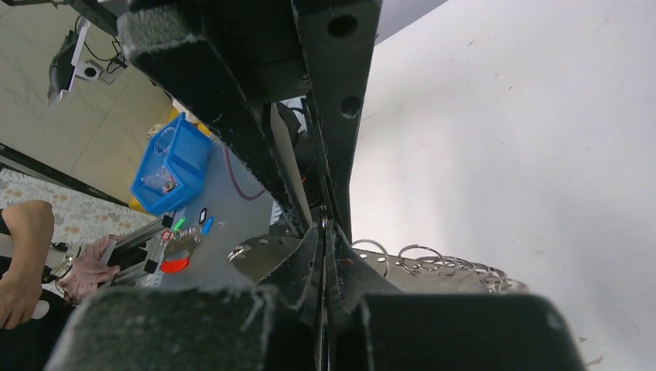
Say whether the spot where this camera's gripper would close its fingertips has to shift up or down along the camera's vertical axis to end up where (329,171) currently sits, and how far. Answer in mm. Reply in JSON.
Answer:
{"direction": "up", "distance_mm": 24}

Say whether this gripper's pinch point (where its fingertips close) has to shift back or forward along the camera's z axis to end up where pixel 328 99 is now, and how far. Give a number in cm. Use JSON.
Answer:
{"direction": "back", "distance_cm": 4.3}

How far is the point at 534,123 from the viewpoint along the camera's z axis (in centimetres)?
38.6

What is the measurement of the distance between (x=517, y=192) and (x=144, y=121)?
3.01 metres

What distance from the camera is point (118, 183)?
252.8cm

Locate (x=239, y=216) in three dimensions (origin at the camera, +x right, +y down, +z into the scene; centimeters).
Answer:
(-17.9, 5.7, 67.1)

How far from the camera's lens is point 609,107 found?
344 mm

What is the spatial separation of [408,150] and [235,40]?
418 mm

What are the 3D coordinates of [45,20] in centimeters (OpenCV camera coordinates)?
(-198.3, -117.6, 231.8)

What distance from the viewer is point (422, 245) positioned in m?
0.39

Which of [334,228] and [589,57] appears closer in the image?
[334,228]

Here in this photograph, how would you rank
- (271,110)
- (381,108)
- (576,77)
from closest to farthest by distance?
(271,110) → (576,77) → (381,108)

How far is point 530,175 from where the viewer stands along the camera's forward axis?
358mm

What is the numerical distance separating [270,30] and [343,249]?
0.223ft

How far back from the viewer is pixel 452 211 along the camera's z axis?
39.2 centimetres

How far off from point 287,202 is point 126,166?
9.563 feet

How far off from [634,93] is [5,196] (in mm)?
2764

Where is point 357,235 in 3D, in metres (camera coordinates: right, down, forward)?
(0.040, 0.065, 0.461)

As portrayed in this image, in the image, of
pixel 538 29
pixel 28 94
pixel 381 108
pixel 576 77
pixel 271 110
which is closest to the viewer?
pixel 271 110

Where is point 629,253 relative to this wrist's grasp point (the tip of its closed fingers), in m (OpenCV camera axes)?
(0.250, 0.036, 0.124)

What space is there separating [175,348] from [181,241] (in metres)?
0.81

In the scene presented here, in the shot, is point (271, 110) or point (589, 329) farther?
point (589, 329)

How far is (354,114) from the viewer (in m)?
0.11

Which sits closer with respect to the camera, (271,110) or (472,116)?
(271,110)

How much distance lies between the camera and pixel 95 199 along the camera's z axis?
231.2 cm

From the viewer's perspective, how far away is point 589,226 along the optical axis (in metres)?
0.30

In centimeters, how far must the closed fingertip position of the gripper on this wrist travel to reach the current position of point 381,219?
31.0
